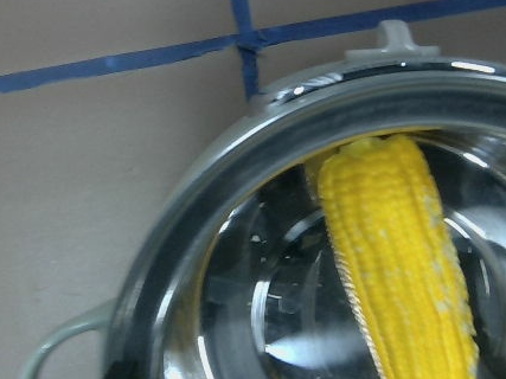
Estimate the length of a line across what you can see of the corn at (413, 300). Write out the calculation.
Real span ≈ 5.0 cm
Endpoints: (356, 317), (464, 285)
Apparent span = sqrt((464 - 356)^2 + (317 - 285)^2) = 113 px
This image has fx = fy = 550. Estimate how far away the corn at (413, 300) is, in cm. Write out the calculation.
Depth = focal length * real span / apparent span = 550 * 5.0 / 113 = 24.3 cm
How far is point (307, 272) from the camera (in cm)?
27.4
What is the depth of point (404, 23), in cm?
31.7
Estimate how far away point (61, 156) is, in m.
0.329
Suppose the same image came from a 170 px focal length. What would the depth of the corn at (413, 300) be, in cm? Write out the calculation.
Depth = focal length * real span / apparent span = 170 * 5.0 / 113 = 7.5 cm
